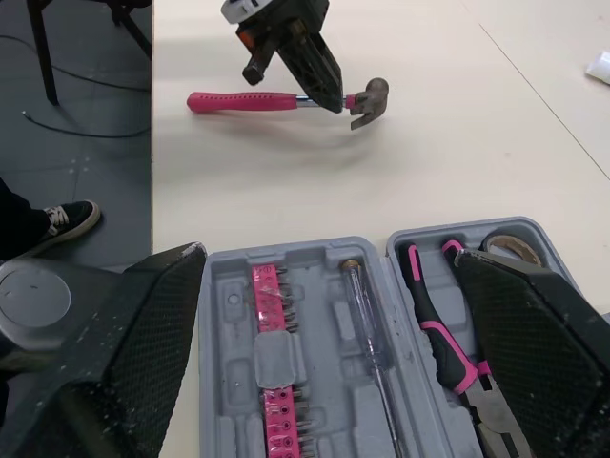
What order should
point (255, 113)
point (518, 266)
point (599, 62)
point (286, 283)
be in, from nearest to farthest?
1. point (518, 266)
2. point (286, 283)
3. point (255, 113)
4. point (599, 62)

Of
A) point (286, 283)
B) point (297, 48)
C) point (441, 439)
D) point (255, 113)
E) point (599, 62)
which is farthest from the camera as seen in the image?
point (599, 62)

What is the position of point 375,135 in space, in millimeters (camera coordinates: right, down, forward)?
(64, -89, 339)

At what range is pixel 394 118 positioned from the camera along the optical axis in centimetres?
35.2

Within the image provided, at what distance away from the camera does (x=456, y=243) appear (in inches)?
10.09

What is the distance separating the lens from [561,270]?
9.80 inches

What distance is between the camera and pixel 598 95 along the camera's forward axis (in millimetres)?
392

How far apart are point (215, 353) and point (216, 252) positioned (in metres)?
0.064

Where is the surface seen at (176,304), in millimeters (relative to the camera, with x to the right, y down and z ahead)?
(-27, 15, 79)

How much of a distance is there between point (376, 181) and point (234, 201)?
0.118 metres

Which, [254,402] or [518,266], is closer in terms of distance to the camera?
[518,266]

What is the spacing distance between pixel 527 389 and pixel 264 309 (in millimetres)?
171

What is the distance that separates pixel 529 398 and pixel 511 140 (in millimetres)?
337

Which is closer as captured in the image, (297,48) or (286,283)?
(286,283)

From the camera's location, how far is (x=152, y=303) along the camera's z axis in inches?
2.62

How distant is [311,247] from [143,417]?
0.190m

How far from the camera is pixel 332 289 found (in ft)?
0.827

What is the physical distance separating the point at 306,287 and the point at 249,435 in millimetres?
96

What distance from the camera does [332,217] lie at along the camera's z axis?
290 millimetres

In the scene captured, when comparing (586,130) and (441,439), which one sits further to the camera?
(586,130)

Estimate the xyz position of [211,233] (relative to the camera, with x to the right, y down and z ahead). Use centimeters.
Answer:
(-7.0, 0.0, 27.8)

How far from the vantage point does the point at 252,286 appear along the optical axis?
24.4cm

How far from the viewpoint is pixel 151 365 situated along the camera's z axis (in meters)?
0.066
